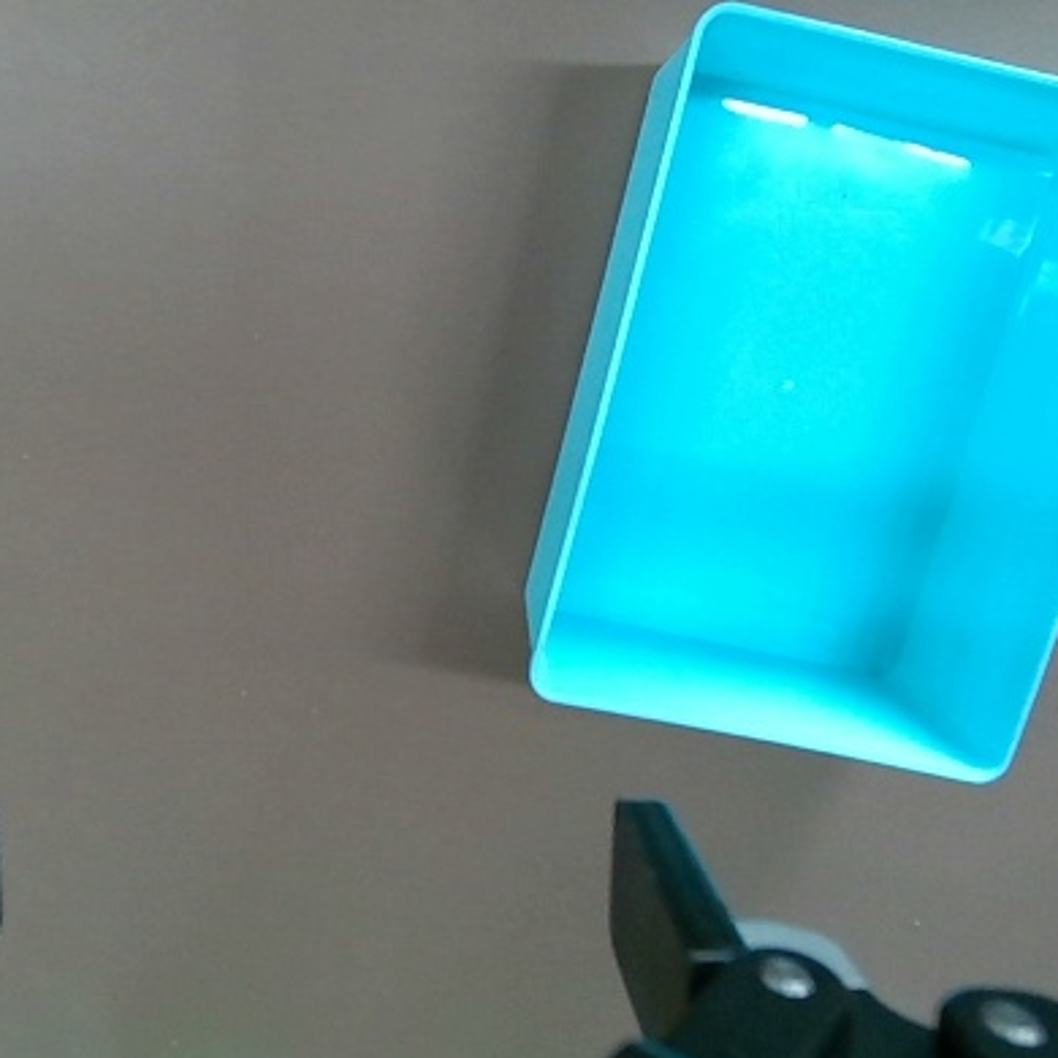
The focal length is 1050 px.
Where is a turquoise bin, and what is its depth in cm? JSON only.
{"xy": [899, 272], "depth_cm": 55.8}
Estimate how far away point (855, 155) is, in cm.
54.6
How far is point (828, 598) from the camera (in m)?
0.594
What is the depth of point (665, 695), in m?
0.521
